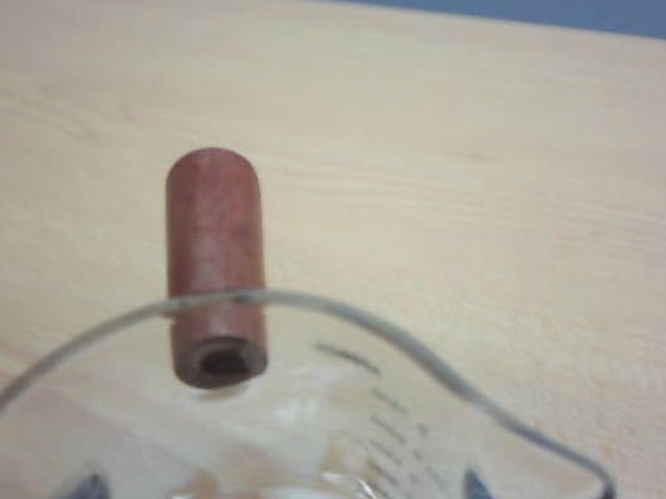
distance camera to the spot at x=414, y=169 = 9 inches
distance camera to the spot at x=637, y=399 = 6 inches
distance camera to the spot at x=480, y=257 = 8 inches
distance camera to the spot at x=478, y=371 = 6 inches
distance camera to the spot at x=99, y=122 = 10 inches
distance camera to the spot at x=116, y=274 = 7 inches
